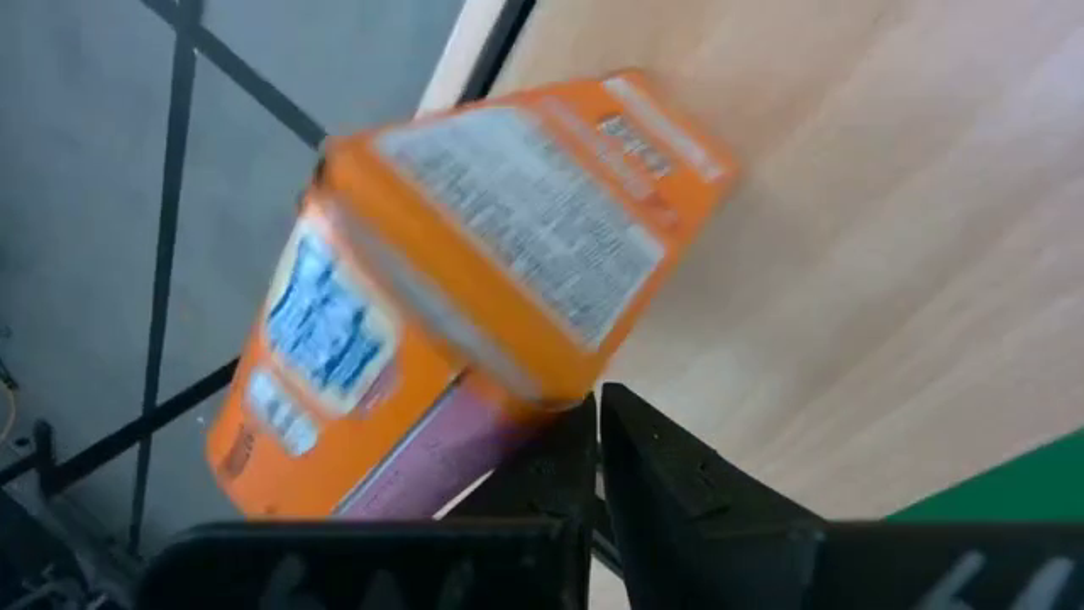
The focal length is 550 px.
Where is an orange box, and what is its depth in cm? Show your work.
Location: (502, 219)
Edges: (307, 197), (584, 392)
Apparent span = sqrt((584 - 307)**2 + (392 - 197)**2) = 339 px
True span ~ 4.5 cm
Distance = focal length * true span / apparent span = 550 * 4.5 / 339 = 7.3 cm
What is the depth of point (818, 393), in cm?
18.0
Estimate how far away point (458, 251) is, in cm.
7.1
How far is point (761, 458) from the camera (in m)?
0.199
